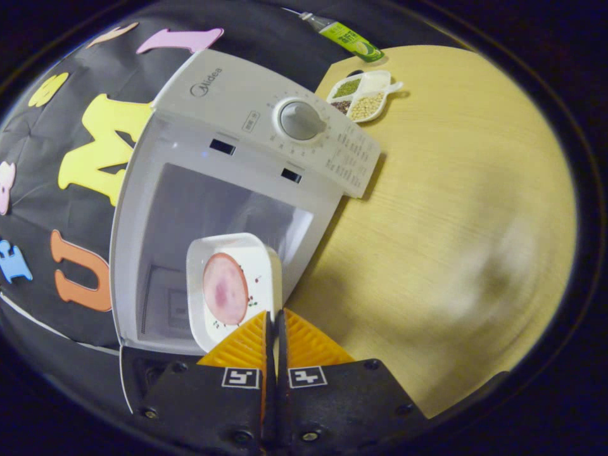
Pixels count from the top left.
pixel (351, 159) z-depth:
20.1 cm
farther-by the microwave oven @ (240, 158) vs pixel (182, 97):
7.4 cm
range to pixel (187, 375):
4.8 cm
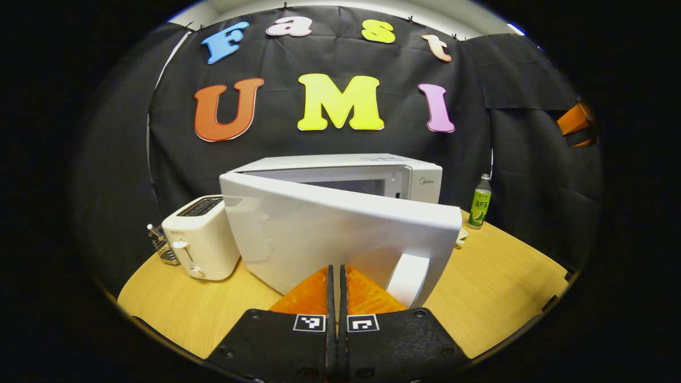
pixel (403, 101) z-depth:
65.0 cm
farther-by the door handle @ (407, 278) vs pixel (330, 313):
2.5 cm
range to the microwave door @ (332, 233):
14.3 cm
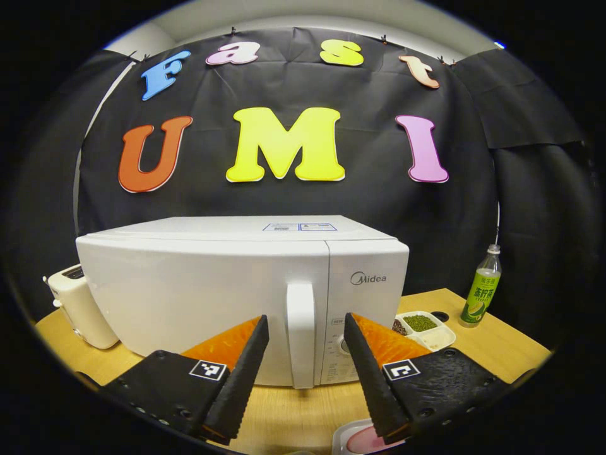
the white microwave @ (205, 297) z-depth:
14.3 cm
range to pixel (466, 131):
49.9 cm
